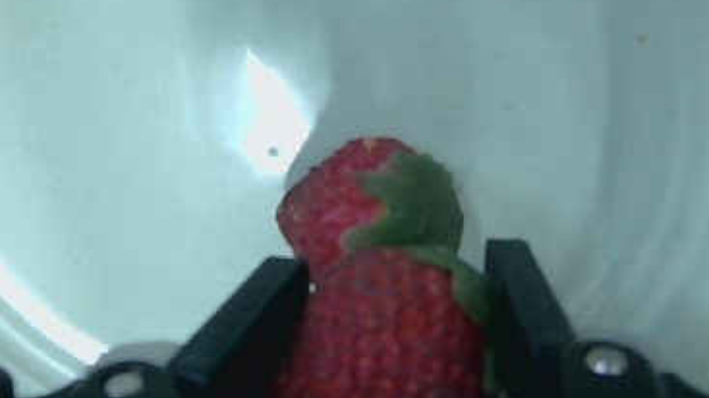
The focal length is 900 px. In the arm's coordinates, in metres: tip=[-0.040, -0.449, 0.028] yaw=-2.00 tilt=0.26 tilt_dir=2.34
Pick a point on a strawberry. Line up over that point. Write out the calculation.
Strawberry: at (375, 194)
Spot straight below the gripper: (389, 295)
Gap right in the picture ≈ -0.002 m
Gap up in the picture ≈ 0.019 m
Picture right, in the arm's axes = (cos(yaw), sin(yaw)) = (cos(-2.00), sin(-2.00)) = (-0.416, -0.909)
Picture up, in the arm's axes = (-sin(yaw), cos(yaw)) = (0.909, -0.416)
Move = gap right × picture right + gap up × picture up = -0.002 × (-0.416, -0.909) + 0.019 × (0.909, -0.416) = (0.018, -0.006) m
Goal = tip + move = (-0.040, -0.449) + (0.018, -0.006) = (-0.022, -0.455) m
Distance to move = √(0.018² + (-0.006)²) = 0.019 m
Already lined up (within 0.02 m)? 0.019 < 0.02, so yes
